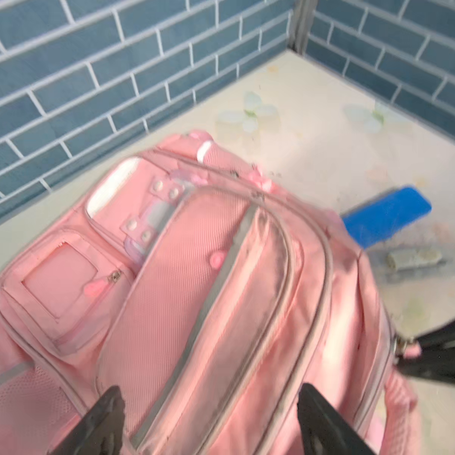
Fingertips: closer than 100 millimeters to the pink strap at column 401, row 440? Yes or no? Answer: no
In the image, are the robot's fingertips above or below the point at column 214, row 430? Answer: above
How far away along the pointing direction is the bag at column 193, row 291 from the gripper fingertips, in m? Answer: 0.151 meters
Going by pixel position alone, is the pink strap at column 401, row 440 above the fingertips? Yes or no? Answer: no
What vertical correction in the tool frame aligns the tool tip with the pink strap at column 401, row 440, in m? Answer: down: 0.088 meters
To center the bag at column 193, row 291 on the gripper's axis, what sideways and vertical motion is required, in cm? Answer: left: 1.2 centimeters / down: 6.4 centimeters
